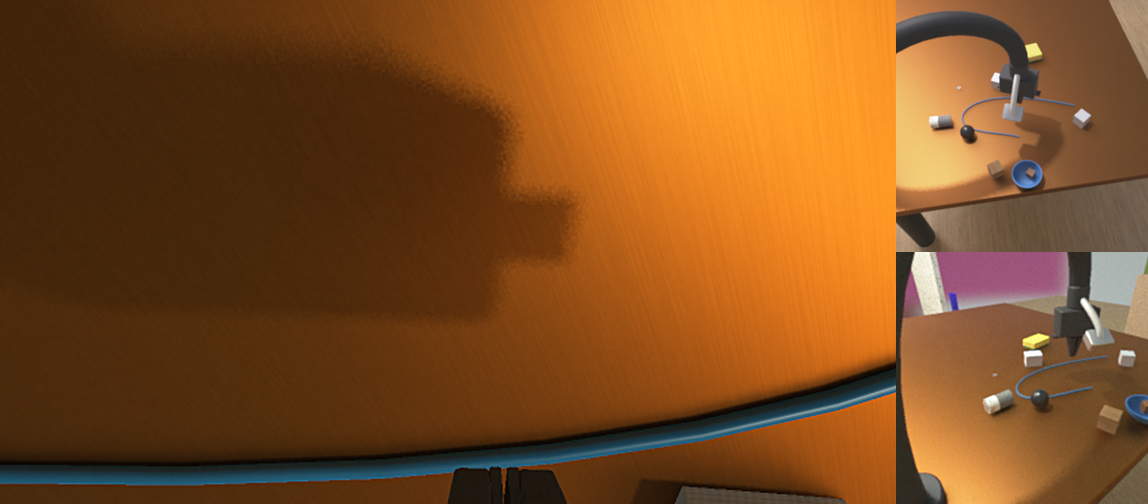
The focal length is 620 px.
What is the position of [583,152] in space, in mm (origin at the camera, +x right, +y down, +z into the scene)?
(29, -21, 133)

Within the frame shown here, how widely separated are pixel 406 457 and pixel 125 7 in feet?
0.449

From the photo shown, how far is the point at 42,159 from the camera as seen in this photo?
0.138 meters

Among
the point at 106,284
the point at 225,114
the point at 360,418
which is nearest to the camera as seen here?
the point at 225,114

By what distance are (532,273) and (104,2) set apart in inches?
4.19

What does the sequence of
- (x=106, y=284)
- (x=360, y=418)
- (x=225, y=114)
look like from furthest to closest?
(x=360, y=418) > (x=106, y=284) > (x=225, y=114)

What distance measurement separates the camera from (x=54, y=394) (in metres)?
0.177

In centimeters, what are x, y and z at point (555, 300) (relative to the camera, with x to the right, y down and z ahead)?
(2.7, 1.2, 15.4)

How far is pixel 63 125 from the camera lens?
5.25 inches

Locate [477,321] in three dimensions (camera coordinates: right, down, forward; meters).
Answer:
(0.008, 0.018, 0.158)

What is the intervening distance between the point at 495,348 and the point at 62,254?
110mm

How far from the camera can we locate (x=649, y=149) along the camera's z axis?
5.21 inches

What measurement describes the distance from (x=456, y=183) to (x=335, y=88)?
33 mm

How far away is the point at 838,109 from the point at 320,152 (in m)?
0.108

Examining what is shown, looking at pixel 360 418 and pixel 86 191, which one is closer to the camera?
pixel 86 191

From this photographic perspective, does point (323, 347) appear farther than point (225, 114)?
Yes

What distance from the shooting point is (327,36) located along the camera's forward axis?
0.122 m

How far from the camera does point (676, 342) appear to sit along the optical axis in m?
0.160

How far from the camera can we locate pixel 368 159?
0.135 m

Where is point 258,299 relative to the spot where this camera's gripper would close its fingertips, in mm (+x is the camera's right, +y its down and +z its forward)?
(-57, -27, 53)

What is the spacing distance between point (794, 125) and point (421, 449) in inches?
5.12

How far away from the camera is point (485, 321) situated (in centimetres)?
15.8

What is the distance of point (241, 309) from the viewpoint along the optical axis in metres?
0.159

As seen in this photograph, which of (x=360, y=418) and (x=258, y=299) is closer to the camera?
(x=258, y=299)

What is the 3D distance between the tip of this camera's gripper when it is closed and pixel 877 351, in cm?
11.7

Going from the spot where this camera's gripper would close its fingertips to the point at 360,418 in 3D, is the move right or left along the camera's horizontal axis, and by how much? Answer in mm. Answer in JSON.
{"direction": "left", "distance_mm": 34}
